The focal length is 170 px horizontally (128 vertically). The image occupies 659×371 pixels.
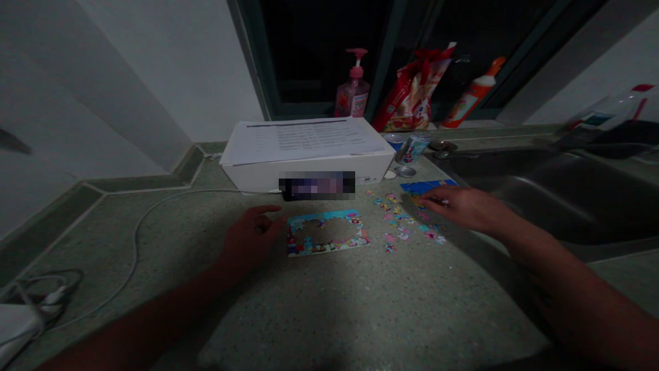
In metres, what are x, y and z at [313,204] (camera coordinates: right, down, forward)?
(-0.037, 0.057, 0.392)

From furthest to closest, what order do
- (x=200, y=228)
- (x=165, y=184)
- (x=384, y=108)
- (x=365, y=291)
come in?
(x=384, y=108), (x=165, y=184), (x=200, y=228), (x=365, y=291)

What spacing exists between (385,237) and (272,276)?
0.218 m

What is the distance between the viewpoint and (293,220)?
0.355 m

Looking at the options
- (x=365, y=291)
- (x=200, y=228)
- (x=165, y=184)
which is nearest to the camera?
(x=365, y=291)

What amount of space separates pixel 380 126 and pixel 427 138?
19.5 centimetres

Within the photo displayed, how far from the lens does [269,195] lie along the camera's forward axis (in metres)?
0.410

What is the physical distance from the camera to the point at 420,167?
19.93 inches

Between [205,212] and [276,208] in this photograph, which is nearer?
[276,208]

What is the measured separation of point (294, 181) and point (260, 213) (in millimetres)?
125

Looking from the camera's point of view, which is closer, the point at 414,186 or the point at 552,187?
the point at 414,186

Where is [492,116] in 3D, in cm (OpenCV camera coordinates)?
(70.9, -39.6, 76.5)

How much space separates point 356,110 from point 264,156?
34.9 centimetres

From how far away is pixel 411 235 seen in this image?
33.7cm

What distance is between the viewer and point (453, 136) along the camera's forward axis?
678 millimetres

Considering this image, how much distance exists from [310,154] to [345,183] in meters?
0.114

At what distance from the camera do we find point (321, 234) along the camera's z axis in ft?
1.088

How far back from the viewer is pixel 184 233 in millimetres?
331

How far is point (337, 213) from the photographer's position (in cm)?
37.3

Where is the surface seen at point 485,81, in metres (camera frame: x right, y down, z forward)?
(0.447, -0.394, 0.509)

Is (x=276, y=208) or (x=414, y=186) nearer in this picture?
(x=276, y=208)

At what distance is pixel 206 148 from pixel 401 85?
23.72 inches

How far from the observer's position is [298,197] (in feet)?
1.237
